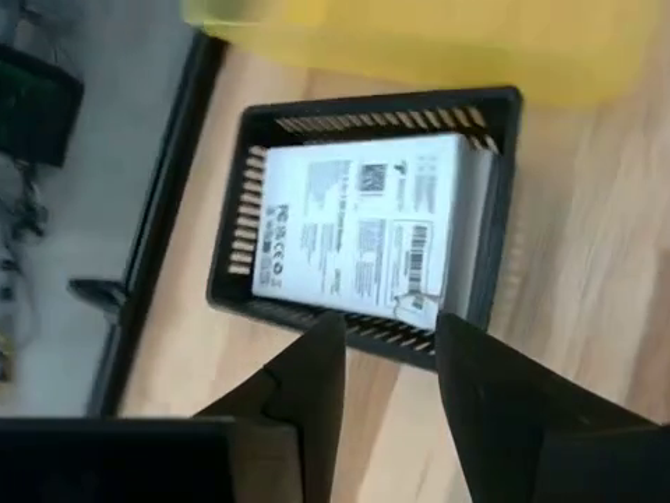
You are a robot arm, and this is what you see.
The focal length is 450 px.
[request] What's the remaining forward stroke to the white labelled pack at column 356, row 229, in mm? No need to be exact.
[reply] 114 mm from the fingertips.
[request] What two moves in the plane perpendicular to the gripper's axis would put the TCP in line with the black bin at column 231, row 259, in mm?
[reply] The sideways and vertical offset from the gripper's axis to the black bin at column 231, row 259 is 79 mm left and 33 mm down.
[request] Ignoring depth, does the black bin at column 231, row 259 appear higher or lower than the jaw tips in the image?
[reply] The black bin at column 231, row 259 is higher in the image.
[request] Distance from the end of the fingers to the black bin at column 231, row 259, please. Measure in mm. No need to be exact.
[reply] 166 mm away.
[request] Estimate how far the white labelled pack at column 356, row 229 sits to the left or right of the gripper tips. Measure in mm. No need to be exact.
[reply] 8 mm left to line up with the white labelled pack at column 356, row 229.
